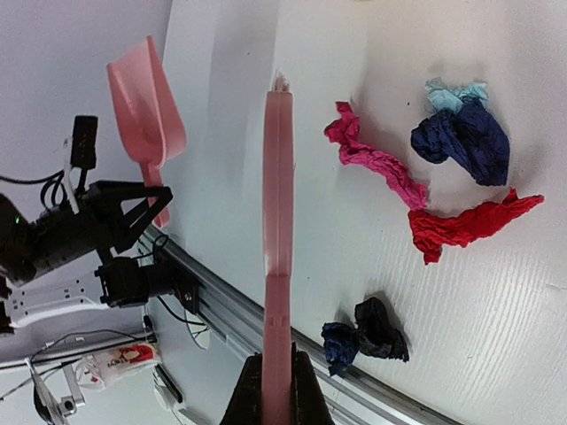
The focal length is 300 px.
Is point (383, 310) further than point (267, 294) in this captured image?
Yes

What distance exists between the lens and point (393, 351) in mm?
241

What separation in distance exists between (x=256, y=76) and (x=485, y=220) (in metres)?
0.311

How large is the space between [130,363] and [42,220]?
0.584 metres

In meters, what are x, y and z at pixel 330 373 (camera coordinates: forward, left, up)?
(0.282, -0.055, -0.165)

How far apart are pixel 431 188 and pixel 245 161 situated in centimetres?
24.2

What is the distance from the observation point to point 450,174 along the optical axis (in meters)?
0.205

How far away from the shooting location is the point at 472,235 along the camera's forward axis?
0.606 feet

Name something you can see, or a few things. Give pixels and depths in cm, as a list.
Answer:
- brush handle (277, 266): 10.0 cm

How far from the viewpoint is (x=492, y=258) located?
0.601 feet

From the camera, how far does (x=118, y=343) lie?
2.211 ft

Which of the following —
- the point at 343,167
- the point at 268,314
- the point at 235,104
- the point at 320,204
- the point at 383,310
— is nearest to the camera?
the point at 268,314

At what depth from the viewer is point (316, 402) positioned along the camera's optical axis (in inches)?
2.54

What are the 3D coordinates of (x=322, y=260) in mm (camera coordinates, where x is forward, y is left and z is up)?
(308, -46, -49)

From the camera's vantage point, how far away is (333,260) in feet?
0.975

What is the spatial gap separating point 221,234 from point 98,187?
204 millimetres

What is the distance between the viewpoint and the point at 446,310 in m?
0.212

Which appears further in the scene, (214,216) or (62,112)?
(62,112)
